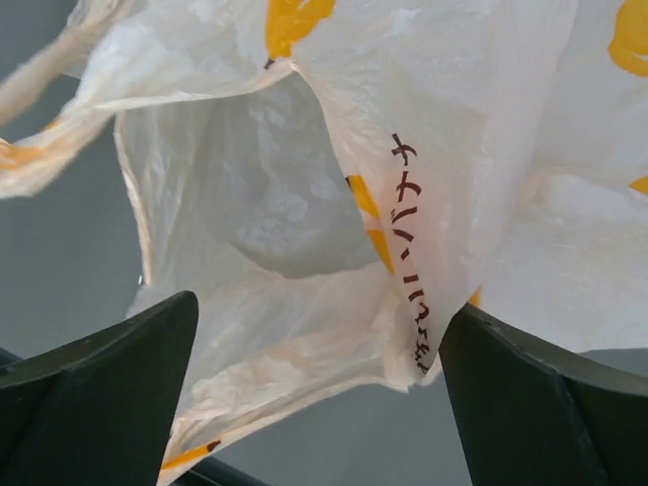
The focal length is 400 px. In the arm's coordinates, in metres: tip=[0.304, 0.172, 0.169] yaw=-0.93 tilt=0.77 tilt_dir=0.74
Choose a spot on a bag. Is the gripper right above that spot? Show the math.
Bag: at (254, 203)
Where the gripper would land: (335, 253)
Error right in the image ≈ -0.060 m
Error up in the image ≈ 0.036 m
Image right, in the arm's axes = (cos(yaw), sin(yaw)) = (cos(-0.93), sin(-0.93)) = (0.598, -0.802)
Image up, in the arm's axes = (-sin(yaw), cos(yaw)) = (0.802, 0.598)
Move = error right · image right + error up · image up = -0.060 · (0.598, -0.802) + 0.036 · (0.802, 0.598) = (-0.007, 0.070) m
New position = tip + move = (0.304, 0.172) + (-0.007, 0.070) = (0.297, 0.242) m
Distance to move = √((-0.007)² + 0.070²) = 0.070 m
Lined up (within 0.02 m)? 0.070 ≥ 0.02, so no
